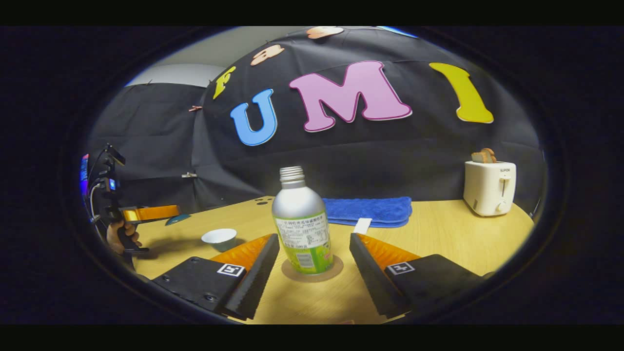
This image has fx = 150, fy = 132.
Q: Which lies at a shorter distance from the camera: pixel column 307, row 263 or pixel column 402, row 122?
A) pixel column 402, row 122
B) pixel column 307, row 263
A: B
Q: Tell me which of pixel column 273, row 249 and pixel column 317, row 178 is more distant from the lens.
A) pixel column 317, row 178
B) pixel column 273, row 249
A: A
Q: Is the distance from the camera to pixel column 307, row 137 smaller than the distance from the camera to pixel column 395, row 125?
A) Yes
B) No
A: B
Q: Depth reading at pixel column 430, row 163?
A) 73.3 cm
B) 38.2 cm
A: B
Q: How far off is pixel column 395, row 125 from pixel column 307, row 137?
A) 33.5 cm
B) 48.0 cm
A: A
